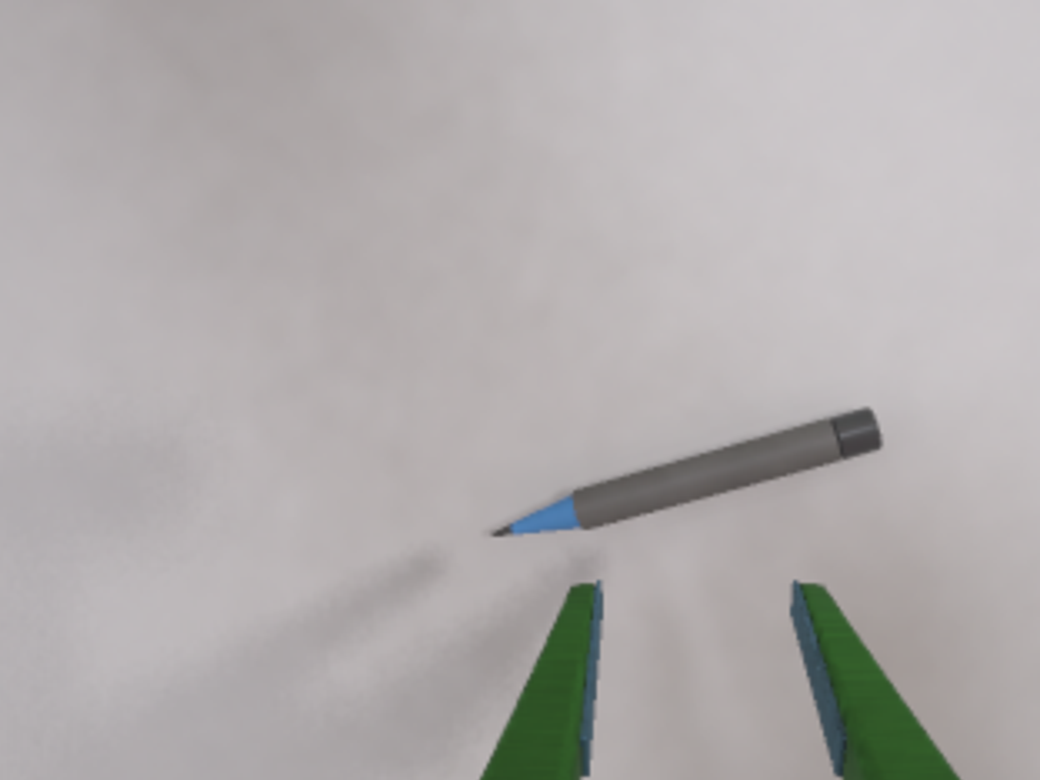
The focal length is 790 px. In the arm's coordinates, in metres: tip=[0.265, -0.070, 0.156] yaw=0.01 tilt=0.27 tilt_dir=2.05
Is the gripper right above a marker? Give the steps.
Marker: pixel (708, 475)
Where the gripper would land: (712, 499)
Gap right in the picture ≈ -0.001 m
Gap up in the picture ≈ 0.010 m
Picture right, in the arm's axes = (cos(yaw), sin(yaw)) = (cos(0.01), sin(0.01)) = (1.000, 0.010)
Picture up, in the arm's axes = (-sin(yaw), cos(yaw)) = (-0.010, 1.000)
Move = gap right × picture right + gap up × picture up = -0.001 × (1.000, 0.010) + 0.010 × (-0.010, 1.000) = (-0.001, 0.010) m
New position = tip + move = (0.265, -0.070) + (-0.001, 0.010) = (0.264, -0.060) m
Length of the move = √((-0.001)² + 0.010²) = 0.010 m
Lined up (within 0.02 m)? 0.010 < 0.02, so yes
